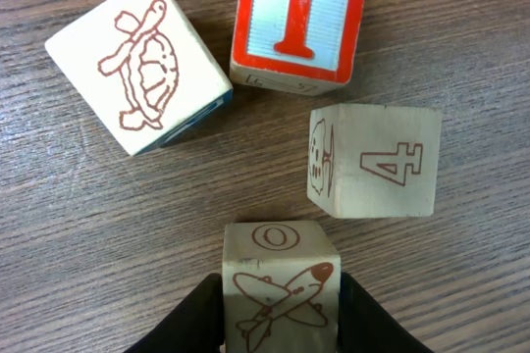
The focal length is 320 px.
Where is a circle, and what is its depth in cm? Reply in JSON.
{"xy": [275, 236], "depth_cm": 9.5}
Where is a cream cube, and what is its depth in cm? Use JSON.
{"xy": [373, 141], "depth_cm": 8.3}
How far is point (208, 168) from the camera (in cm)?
10.7
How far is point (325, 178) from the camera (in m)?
0.09
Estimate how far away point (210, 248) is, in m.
0.11
